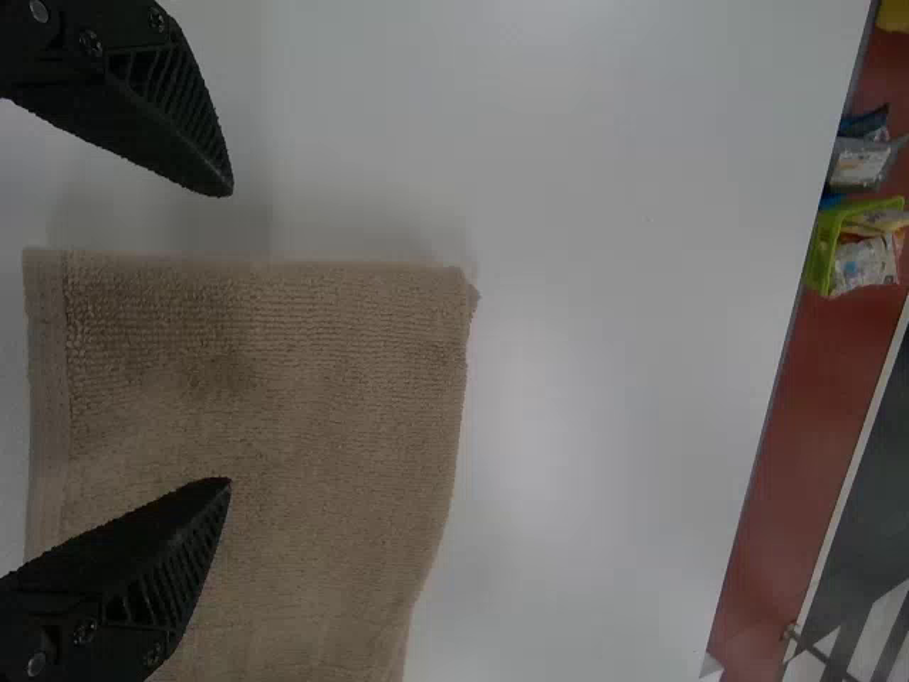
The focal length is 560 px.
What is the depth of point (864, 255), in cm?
160.7
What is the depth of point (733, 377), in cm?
42.3
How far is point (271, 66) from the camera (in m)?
0.207
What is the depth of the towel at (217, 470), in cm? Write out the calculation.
Physical size ≈ 17.6 cm
Endpoints: (30, 463), (453, 479)
Apparent size = √((453 − 30)² + (479 − 463)²) = 423 px
Depth = focal length × physical size ÷ apparent size = 560 × 17.6 ÷ 423 = 23.3 cm
